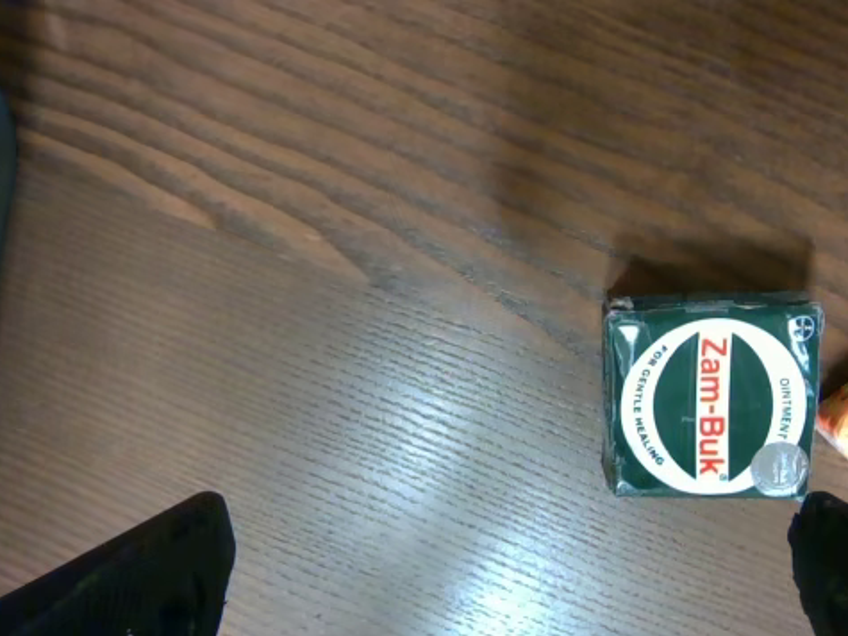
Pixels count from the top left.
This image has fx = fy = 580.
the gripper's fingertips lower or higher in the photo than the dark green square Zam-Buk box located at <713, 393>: lower
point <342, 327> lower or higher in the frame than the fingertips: higher
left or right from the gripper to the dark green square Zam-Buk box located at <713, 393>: right
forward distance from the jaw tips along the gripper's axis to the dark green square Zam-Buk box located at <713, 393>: 8 cm
